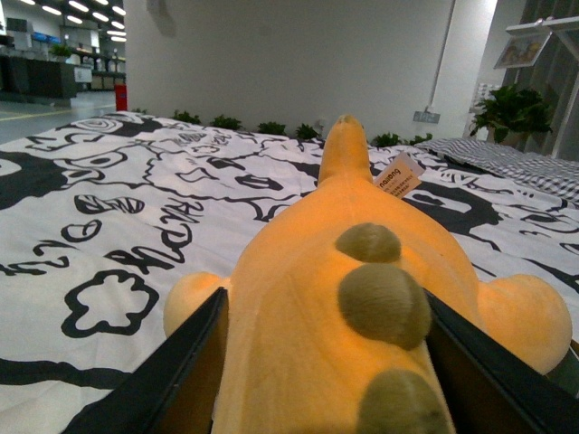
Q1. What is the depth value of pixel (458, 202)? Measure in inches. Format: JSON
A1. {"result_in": 26.1}

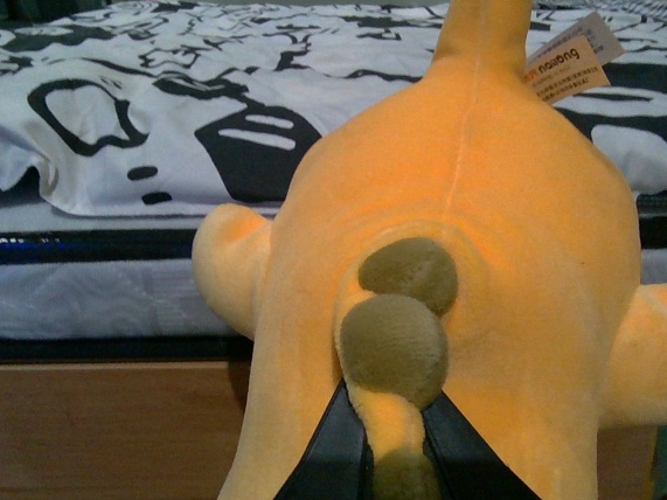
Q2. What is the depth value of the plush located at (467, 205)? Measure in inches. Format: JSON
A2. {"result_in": 4.8}

